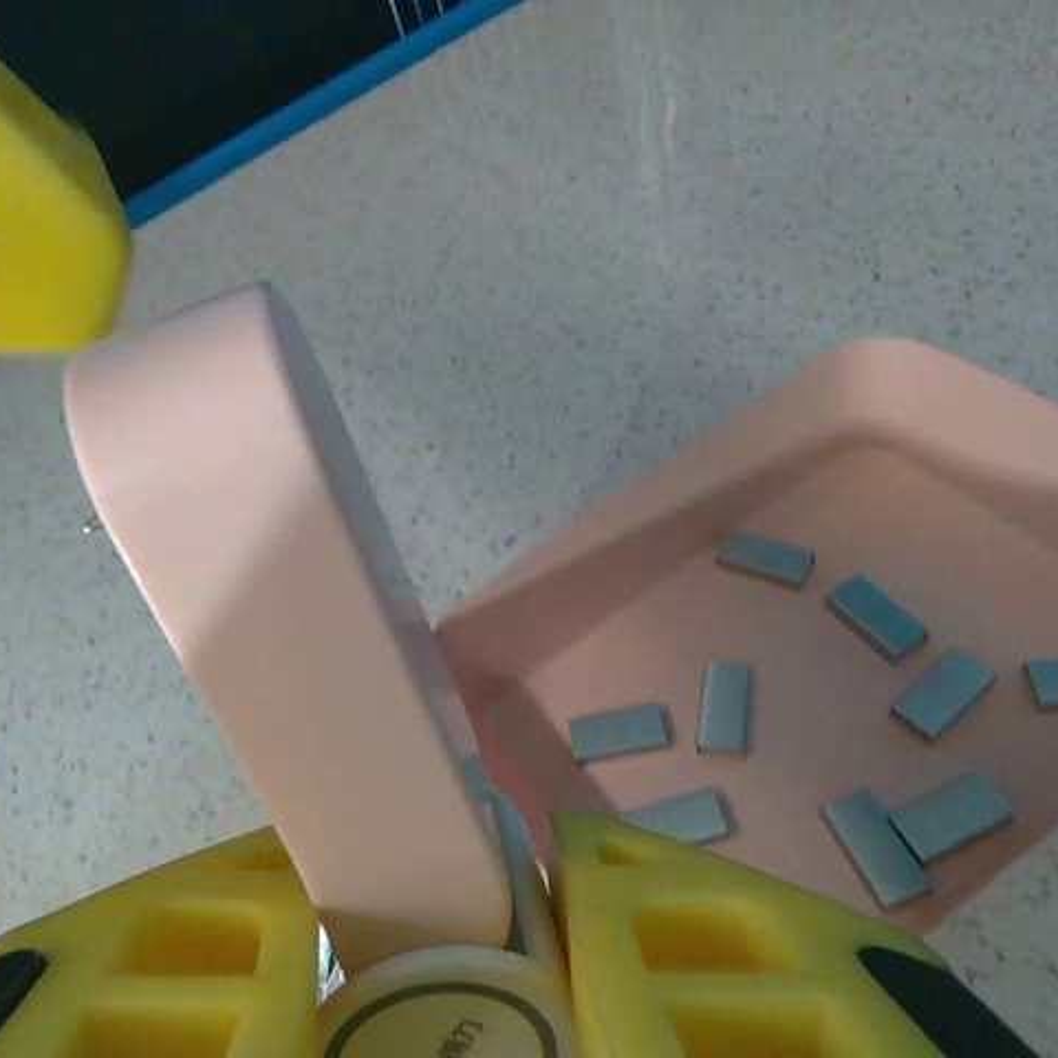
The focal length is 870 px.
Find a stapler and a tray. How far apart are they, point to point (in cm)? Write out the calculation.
Stapler: pixel (276, 616), depth ≈ 6.0 cm
Tray: pixel (653, 549), depth ≈ 26.9 cm
Difference in the image plane ≈ 8.0 cm
Depth difference = 26.9 − 6.0 = 20.9 cm
Straight-line distance = √(difference in the image plane² + depth difference²) = √(8.0² + 20.9²) = 22.4 cm
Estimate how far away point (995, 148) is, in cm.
36.4
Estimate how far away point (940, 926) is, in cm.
20.1
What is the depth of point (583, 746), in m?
0.248
